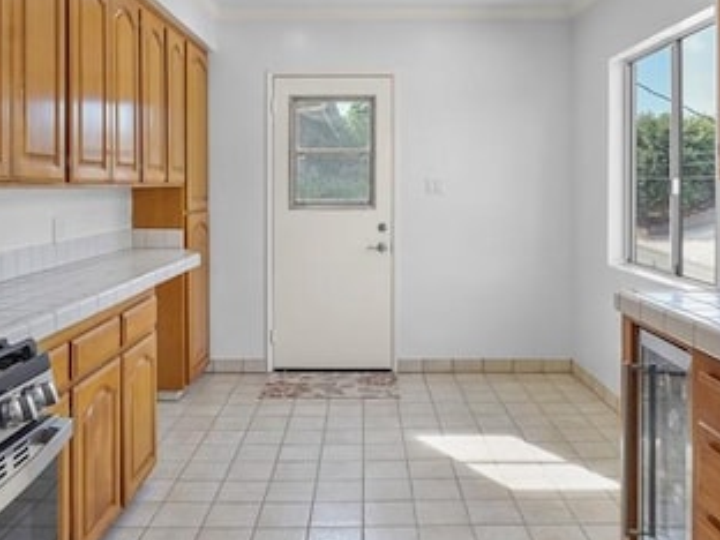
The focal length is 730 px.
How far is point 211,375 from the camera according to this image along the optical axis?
16.3ft

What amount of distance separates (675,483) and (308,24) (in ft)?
12.1

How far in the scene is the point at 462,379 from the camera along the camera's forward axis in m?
4.87

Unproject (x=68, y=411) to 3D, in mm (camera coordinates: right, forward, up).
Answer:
(-857, 2191, -409)

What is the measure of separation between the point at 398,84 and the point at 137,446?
2.92 meters

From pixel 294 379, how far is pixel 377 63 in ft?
7.11

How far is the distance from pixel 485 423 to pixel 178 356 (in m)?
1.84

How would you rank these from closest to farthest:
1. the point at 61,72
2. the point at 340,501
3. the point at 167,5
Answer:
1. the point at 61,72
2. the point at 340,501
3. the point at 167,5

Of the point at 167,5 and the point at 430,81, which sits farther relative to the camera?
the point at 430,81

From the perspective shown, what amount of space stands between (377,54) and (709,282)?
100 inches

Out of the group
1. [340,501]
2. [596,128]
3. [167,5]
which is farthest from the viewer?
[596,128]

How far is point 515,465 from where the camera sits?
343 cm

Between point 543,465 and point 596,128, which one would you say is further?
point 596,128

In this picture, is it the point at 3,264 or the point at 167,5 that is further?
the point at 167,5

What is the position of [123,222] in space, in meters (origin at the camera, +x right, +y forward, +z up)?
(-1.35, 4.15, 0.28)

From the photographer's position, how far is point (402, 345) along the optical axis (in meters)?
5.02

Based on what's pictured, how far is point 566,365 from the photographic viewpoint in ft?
16.3

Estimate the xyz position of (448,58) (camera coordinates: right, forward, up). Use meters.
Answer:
(0.60, 4.76, 1.42)

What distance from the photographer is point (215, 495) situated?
3.11m

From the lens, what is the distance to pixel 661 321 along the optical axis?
77.9 inches

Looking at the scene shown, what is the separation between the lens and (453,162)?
484cm

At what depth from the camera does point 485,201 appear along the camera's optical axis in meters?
4.87

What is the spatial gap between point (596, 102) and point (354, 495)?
2.72 meters
